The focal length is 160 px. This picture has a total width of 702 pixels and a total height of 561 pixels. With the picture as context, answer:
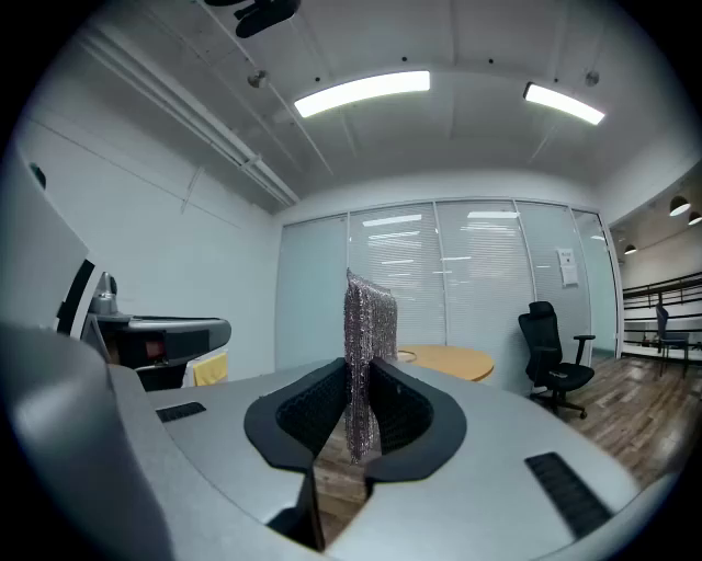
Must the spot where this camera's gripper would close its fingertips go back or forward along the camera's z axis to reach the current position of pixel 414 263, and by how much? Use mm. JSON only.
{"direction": "forward", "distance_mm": 1612}

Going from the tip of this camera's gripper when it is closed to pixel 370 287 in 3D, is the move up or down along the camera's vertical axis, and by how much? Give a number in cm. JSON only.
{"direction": "up", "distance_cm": 4.7}

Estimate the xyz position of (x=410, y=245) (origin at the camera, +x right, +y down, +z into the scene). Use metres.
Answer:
(0.576, -0.361, 1.755)

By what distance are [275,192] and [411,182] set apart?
181.7cm

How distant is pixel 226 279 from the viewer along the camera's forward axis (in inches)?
63.80

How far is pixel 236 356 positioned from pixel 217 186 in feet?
6.781

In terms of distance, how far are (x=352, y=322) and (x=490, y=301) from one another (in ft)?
6.205

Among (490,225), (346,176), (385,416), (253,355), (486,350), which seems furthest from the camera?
(346,176)

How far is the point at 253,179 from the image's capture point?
1686 millimetres

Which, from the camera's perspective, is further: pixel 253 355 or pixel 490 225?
pixel 253 355

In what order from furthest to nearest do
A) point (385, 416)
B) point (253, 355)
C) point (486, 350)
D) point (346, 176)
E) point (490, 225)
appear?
point (346, 176), point (253, 355), point (490, 225), point (486, 350), point (385, 416)

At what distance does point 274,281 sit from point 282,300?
0.310 metres

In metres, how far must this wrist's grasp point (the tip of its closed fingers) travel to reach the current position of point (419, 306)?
1.672

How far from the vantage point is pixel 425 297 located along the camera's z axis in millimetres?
1633

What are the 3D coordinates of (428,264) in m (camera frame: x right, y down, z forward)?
(0.740, -0.150, 1.673)

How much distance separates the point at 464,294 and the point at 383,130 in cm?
249.5

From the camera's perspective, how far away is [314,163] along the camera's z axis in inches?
93.84

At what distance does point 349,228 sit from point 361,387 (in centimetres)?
203.2

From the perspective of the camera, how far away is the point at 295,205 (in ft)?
7.575

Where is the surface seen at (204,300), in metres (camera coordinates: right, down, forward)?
(-1.597, 0.229, 1.354)

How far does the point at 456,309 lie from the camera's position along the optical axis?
1507 millimetres

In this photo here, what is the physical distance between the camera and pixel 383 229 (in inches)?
73.91

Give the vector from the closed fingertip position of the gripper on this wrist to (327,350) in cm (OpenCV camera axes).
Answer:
(-35.5, 78.6, 173.3)

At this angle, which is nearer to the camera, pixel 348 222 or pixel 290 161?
pixel 348 222

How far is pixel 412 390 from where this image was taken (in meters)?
0.065

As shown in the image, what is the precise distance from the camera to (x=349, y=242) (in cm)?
197.2
